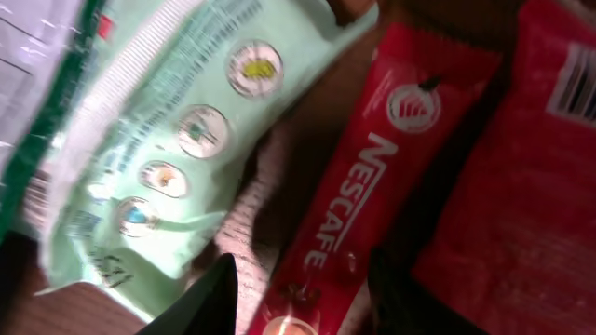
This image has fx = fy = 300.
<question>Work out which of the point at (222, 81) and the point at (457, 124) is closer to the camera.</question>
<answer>The point at (222, 81).</answer>
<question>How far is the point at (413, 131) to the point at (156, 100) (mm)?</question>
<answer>About 70 mm.</answer>
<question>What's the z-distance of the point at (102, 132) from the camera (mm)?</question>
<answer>About 75 mm.</answer>
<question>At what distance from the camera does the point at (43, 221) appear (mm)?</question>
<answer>About 84 mm.</answer>
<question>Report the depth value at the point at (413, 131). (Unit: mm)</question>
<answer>About 89 mm.</answer>
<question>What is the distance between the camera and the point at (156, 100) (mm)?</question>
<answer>About 72 mm.</answer>
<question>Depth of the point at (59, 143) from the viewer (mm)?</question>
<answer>About 80 mm.</answer>
